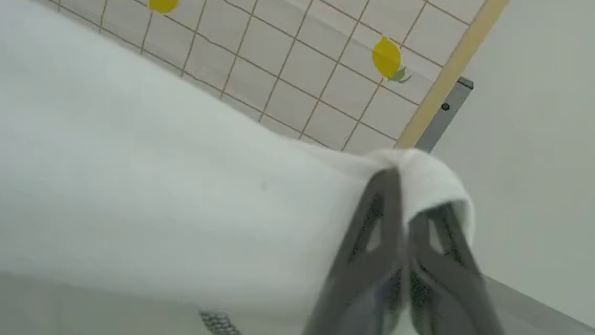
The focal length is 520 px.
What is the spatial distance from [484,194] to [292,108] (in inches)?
14.01

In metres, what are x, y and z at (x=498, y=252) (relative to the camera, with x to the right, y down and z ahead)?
(0.324, 0.139, 0.807)

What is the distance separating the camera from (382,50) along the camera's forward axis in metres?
0.51

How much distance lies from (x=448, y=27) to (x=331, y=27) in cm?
11.6

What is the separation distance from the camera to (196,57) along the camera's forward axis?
1.869 feet

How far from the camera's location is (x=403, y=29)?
19.40 inches

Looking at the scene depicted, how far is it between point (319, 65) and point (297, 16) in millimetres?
55

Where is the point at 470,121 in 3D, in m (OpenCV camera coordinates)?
(0.242, -0.064, 0.698)

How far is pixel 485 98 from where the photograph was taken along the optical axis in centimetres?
67.7

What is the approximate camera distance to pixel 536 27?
612 mm

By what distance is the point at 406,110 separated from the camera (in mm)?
536

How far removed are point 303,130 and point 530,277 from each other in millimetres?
496

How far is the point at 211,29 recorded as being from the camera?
549 millimetres

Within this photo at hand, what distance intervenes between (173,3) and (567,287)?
0.73 meters

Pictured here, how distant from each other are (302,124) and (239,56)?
0.10 metres

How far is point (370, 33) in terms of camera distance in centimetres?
50.3

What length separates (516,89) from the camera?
2.167ft

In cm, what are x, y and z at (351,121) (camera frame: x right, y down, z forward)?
(5.8, -5.0, 55.9)
